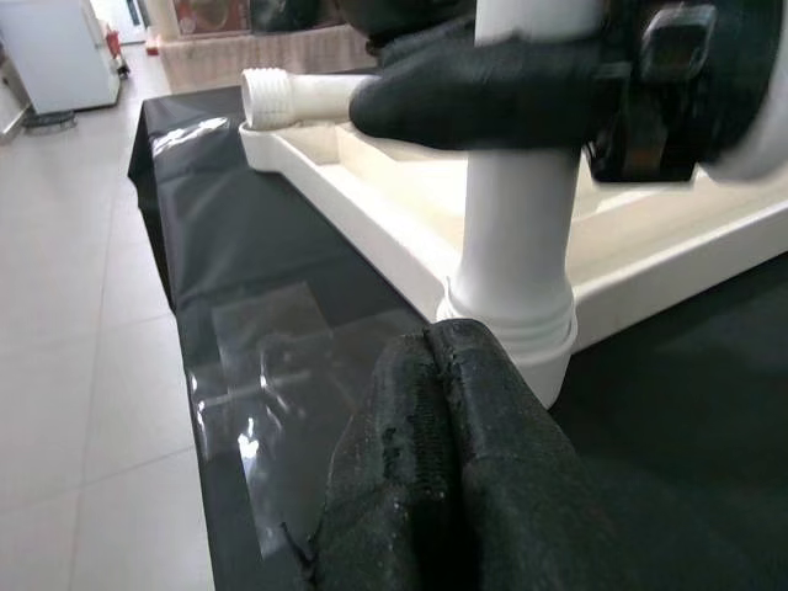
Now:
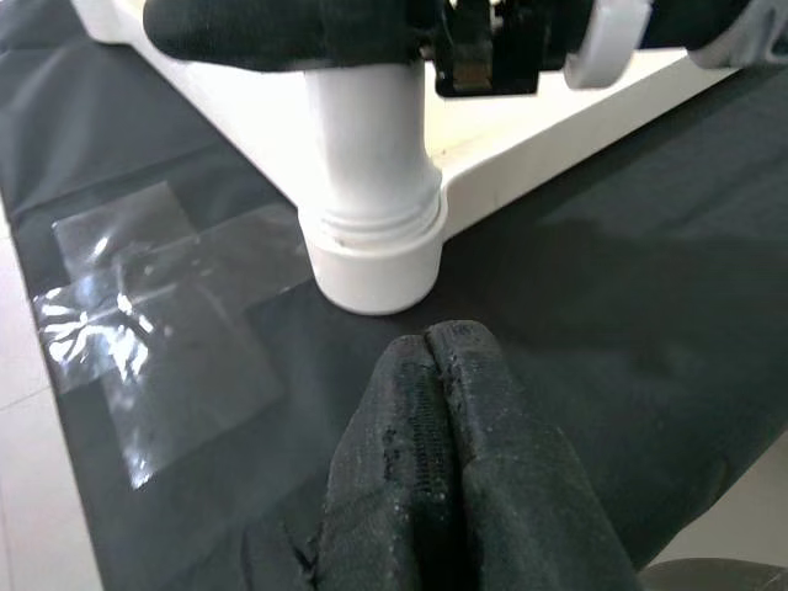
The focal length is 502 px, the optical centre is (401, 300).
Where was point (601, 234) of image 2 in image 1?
[721, 364]
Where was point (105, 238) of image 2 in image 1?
[252, 325]
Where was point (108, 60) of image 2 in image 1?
[261, 184]
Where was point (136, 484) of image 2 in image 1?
[264, 553]
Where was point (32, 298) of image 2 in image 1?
[187, 369]
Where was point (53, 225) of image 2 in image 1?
[211, 311]
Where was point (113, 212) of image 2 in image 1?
[260, 304]
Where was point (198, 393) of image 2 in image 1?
[326, 473]
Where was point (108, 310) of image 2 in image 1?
[251, 388]
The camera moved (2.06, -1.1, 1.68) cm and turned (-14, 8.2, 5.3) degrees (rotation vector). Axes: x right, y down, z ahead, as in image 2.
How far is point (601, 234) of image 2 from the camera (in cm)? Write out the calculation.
In image 1: (721, 364)
Lens distortion: small
Without the rotation = (721, 364) rotated by (14, -8.2, -5.3) degrees = (628, 216)
Parallax in x = 628 - 601 = 27 px
Pixels from centre = 628 - 401 = 227 px
Depth = (focal length * move right - pixels from centre * move ahead) / parallax = (502 * 2.06 - 227 * 1.68) / 27 = (1034.12 - 381.36) / 27 = 652.76 / 27 = 24.2 cm
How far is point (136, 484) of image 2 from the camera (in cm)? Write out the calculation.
In image 1: (264, 553)
Lens distortion: small
Without the rotation = (264, 553) rotated by (14, -8.2, -5.3) degrees = (217, 435)
Parallax in x = 217 - 136 = 81 px
Pixels from centre = 217 - 401 = -184 px
Depth = (focal length * move right - pixels from centre * move ahead) / parallax = (502 * 2.06 - (-184) * 1.68) / 81 = (1034.12 - (-309.12)) / 81 = 1343.24 / 81 = 16.6 cm
